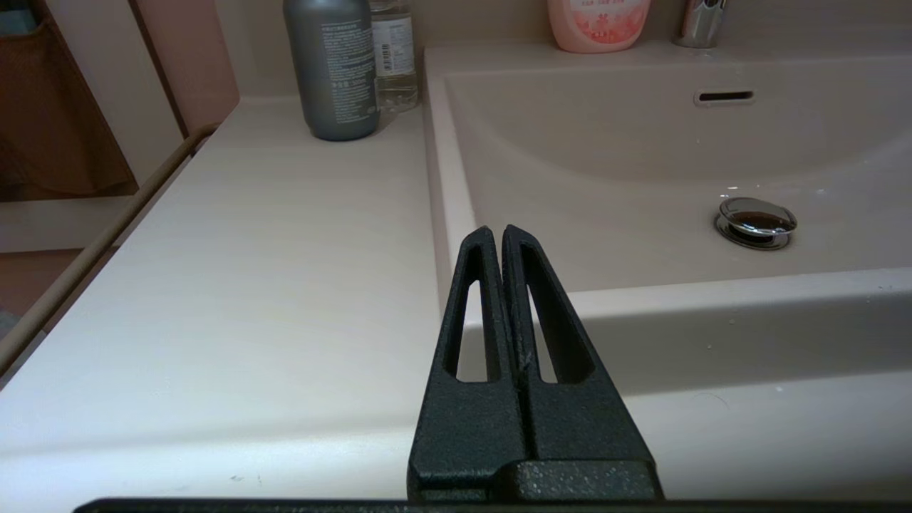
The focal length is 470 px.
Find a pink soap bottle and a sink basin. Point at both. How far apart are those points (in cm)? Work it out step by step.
Pink soap bottle: at (596, 26), depth ≈ 48.6 cm
Sink basin: at (593, 148), depth ≈ 49.3 cm
Offset in the image plane ≈ 12.7 cm
Depth offset = 49.3 - 48.6 = 0.7 cm
Straight-line distance = √(offset in the image plane² + depth offset²) = √(12.7² + 0.7²) = 12.7 cm
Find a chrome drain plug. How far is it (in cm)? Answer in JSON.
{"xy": [755, 223], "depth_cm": 43.6}
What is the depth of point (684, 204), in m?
0.488
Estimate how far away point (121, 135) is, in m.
0.577
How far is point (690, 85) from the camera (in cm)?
47.9
